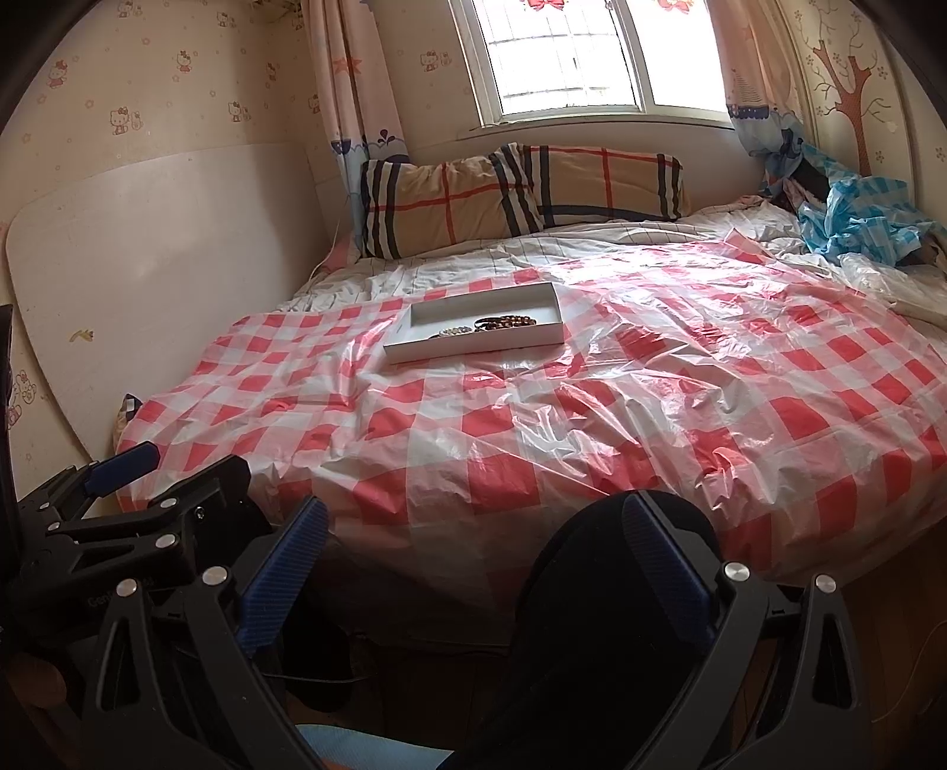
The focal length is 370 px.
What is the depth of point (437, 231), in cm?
116.0
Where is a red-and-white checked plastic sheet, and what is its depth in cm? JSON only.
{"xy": [741, 383], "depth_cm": 31.5}
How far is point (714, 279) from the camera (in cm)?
60.5
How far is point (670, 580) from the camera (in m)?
0.079
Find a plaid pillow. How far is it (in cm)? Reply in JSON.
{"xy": [419, 209], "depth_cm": 113.4}
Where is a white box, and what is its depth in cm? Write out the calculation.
Position in the image: (527, 298)
Opposite edges: (389, 332), (560, 312)
Apparent span = sqrt((560 - 389)^2 + (332 - 312)^2) = 172 px
Actual span ≈ 30.9 cm
Distance from the camera = focal length * actual span / apparent span = 370 * 30.9 / 172 = 66.5 cm
